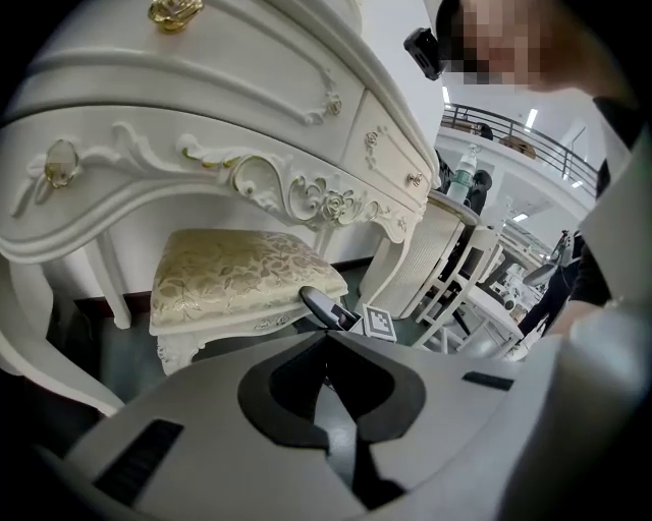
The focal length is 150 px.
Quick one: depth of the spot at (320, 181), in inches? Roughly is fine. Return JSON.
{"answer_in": 7}
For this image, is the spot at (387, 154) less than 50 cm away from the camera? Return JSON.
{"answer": true}
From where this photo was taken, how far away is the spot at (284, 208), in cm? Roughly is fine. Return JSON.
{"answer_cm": 15}
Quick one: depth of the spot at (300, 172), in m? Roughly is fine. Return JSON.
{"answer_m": 0.15}
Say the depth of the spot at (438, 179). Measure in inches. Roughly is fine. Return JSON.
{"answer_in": 16}
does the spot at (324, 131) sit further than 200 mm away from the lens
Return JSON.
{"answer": false}
